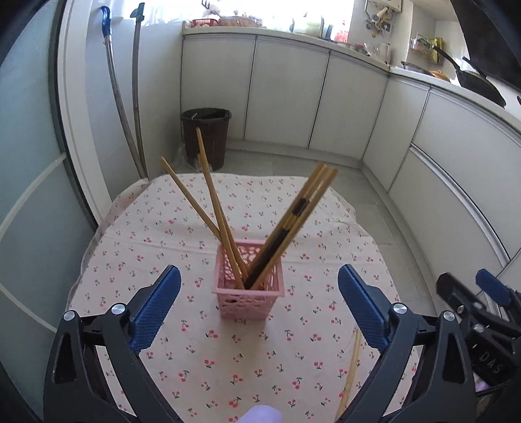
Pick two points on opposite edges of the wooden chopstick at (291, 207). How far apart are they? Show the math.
Real size ≈ 16.4 cm
Opposite edges: (248, 270), (323, 163)
Apparent size = √((323 - 248)² + (270 - 163)²) = 131 px
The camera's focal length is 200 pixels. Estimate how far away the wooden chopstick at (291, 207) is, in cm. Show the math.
Distance = focal length × real size / apparent size = 200 × 16.4 / 131 = 25.0 cm
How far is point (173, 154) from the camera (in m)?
1.036
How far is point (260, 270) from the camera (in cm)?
24.2
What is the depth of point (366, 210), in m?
0.966
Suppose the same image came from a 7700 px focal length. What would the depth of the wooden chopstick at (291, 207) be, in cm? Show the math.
Distance = focal length × real size / apparent size = 7700 × 16.4 / 131 = 964.0 cm
